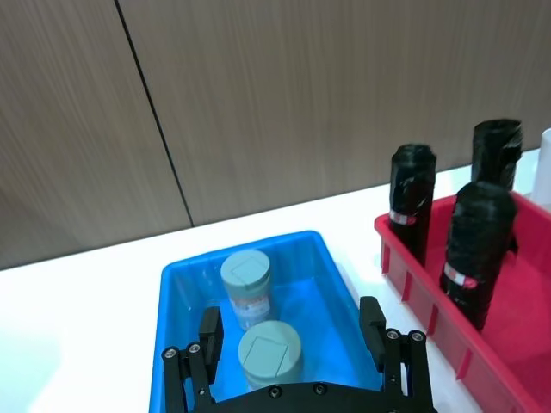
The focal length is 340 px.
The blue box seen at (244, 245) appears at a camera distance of 37.7 cm.
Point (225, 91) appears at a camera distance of 44.0 cm.
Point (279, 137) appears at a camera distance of 49.0 cm.
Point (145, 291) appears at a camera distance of 43.0 cm.
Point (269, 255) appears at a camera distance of 37.8 cm.
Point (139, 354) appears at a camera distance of 35.7 cm.
